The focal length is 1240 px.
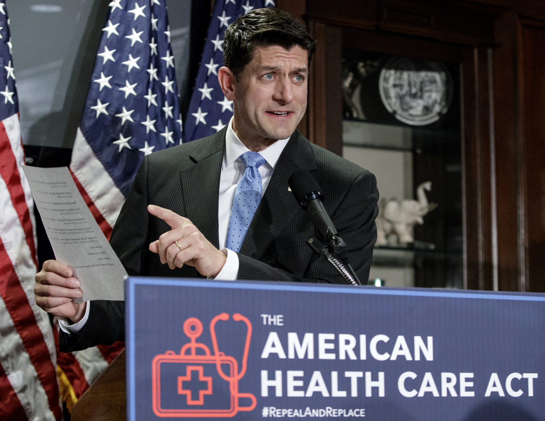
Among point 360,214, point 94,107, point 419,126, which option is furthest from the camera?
point 419,126

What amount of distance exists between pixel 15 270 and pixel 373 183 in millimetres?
1541

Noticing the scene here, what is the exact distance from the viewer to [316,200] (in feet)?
7.85

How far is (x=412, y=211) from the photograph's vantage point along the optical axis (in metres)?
6.10

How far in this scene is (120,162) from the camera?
15.9 feet

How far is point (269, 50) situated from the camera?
3420 millimetres

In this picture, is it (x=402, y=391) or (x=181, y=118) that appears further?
(x=181, y=118)

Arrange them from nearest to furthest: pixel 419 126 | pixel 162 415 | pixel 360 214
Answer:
pixel 162 415, pixel 360 214, pixel 419 126

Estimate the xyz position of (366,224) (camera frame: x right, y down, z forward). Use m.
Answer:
(0.25, 0.04, 3.36)

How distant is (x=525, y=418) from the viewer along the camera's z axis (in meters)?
1.85

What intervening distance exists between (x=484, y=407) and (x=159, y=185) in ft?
6.01

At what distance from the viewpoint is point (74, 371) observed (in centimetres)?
470

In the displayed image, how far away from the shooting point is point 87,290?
7.93 ft

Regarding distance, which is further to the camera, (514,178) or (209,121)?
(514,178)

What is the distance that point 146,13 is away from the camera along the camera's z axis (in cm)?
508

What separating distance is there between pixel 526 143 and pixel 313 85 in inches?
53.0

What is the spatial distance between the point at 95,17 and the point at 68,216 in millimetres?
3272

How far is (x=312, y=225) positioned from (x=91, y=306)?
636mm

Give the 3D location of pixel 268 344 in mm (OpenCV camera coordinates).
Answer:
(-5, 178, 1650)

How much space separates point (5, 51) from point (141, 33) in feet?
2.11

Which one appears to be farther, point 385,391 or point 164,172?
point 164,172

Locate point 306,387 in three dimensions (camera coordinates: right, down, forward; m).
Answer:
(0.05, 0.24, 1.67)

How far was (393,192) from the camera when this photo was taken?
6168 mm
